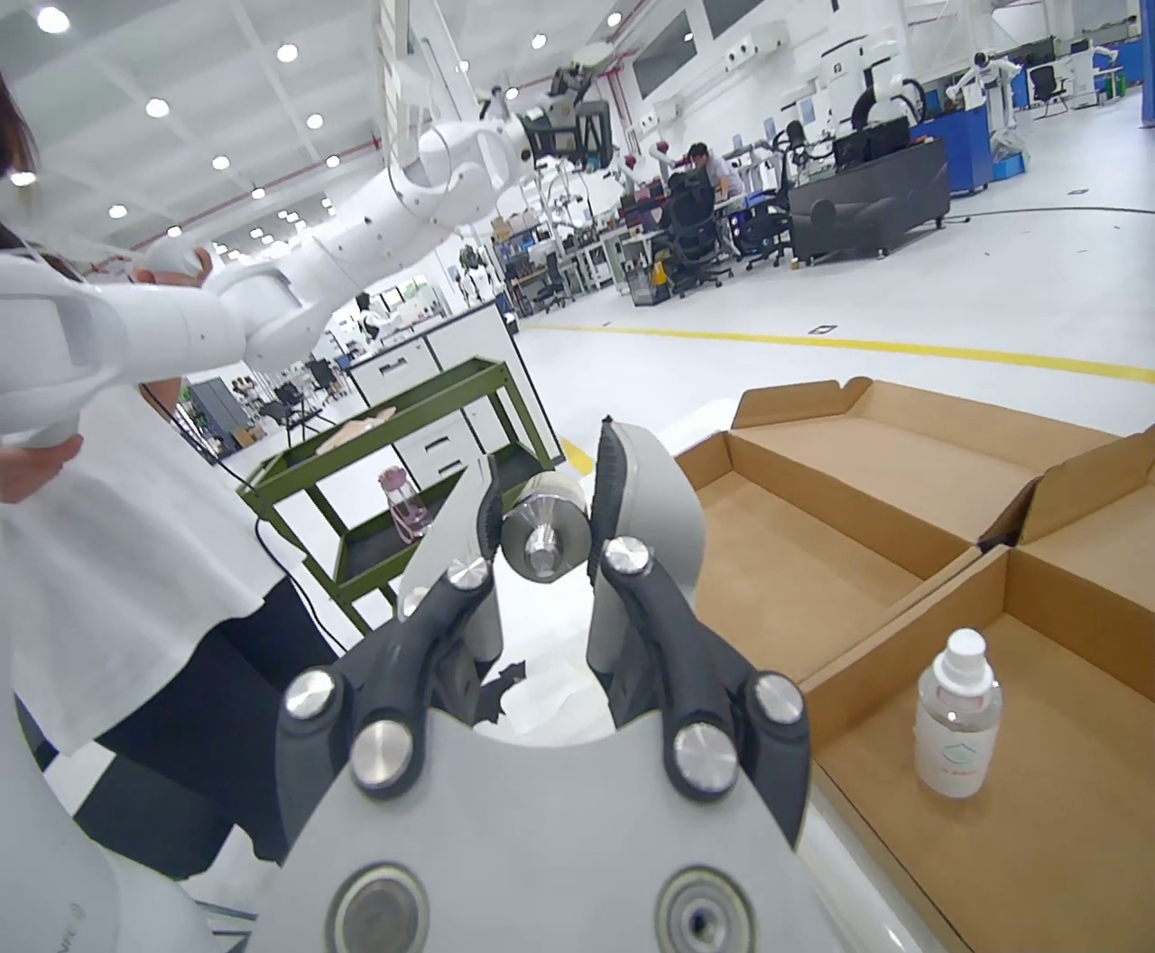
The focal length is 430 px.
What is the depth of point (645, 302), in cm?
493.7
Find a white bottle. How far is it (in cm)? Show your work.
Pixel: (960, 696)
Edges: (917, 710), (1000, 716)
Apparent size = √((1000 - 917)² + (716 - 710)²) = 83 px
Actual size ≈ 3.8 cm
Distance = focal length × actual size / apparent size = 430 × 3.8 / 83 = 19.7 cm
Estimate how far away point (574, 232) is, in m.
5.978
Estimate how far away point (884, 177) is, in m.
2.784
